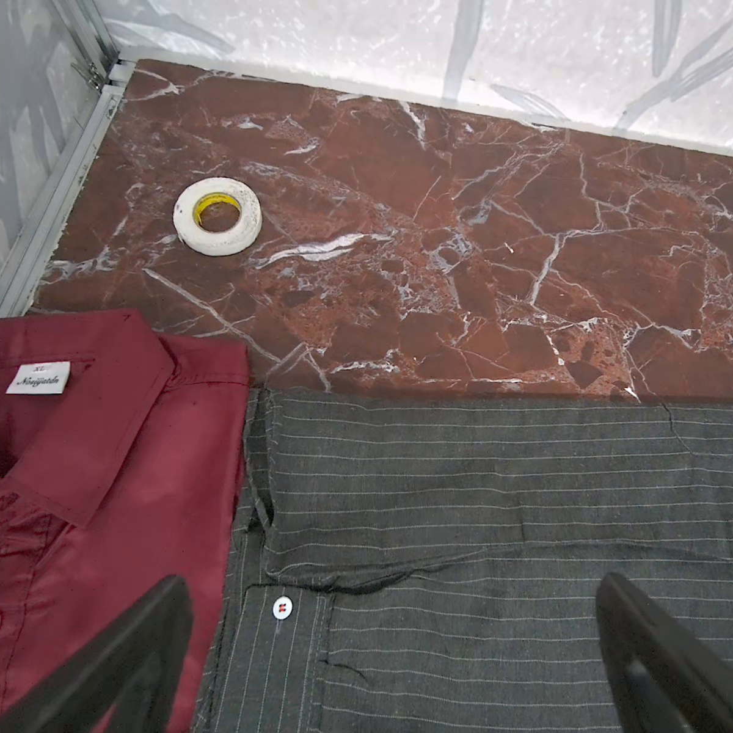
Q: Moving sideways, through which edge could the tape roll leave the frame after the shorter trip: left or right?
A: left
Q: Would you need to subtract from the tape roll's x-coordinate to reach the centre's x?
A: no
